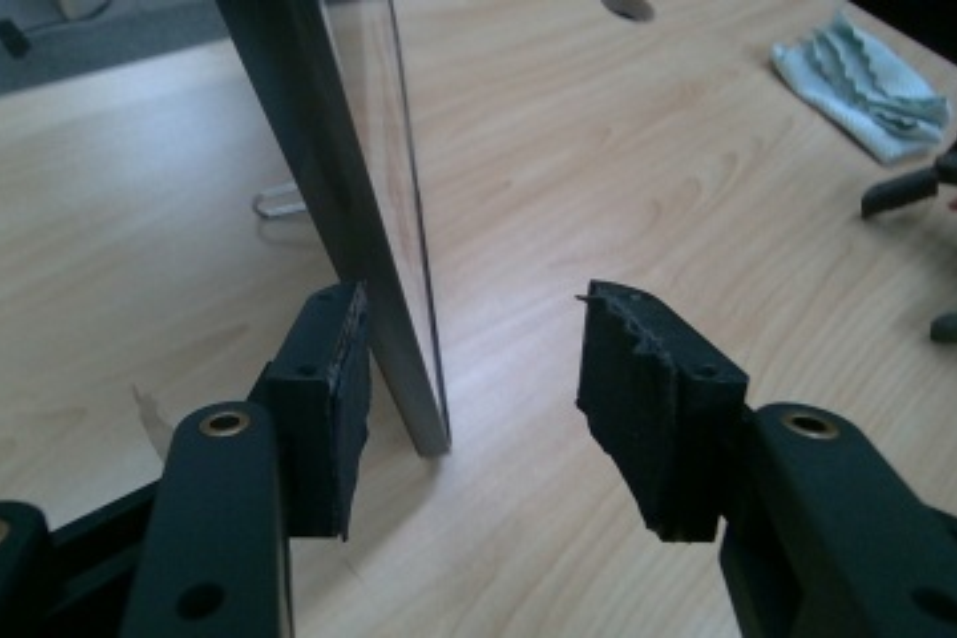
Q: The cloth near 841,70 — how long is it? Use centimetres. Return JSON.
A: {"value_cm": 12.2}
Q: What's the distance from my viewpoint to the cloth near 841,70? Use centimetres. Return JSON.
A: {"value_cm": 43.7}
